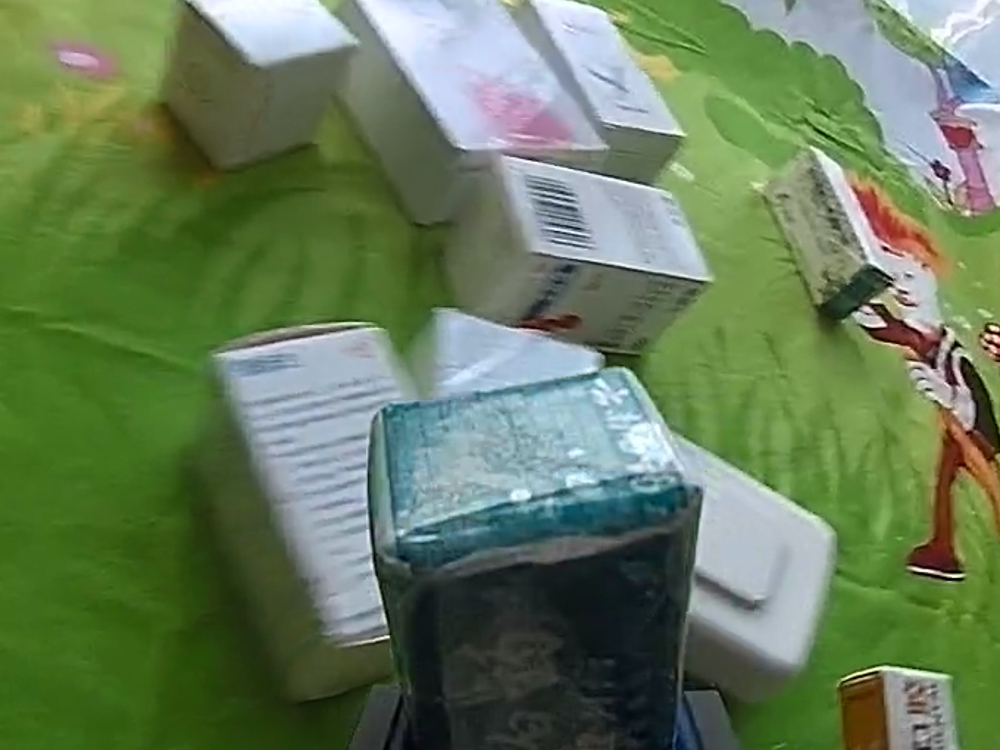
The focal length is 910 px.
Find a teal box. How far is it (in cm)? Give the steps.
Pixel: (534, 622)
Opposite edges: (394, 667), (688, 607)
Apparent span = √((688 - 394)² + (667 - 607)²) = 300 px
Physical span ≈ 3.0 cm
Depth = focal length · physical span / apparent span = 910 · 3.0 / 300 = 9.1 cm
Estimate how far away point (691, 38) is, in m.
0.464
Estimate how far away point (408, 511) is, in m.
0.083
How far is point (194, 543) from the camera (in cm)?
19.8
